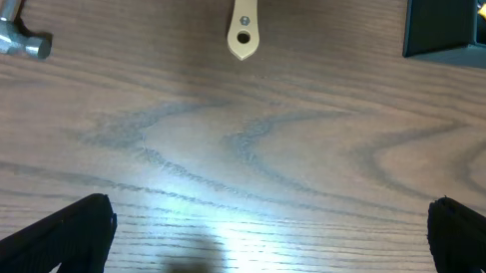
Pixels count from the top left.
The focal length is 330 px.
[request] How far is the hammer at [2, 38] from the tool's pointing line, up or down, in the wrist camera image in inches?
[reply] up: 0.5 inches
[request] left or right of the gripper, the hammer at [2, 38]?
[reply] left
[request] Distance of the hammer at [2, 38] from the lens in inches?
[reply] 8.9 inches
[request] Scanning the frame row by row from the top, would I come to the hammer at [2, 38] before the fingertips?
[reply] yes
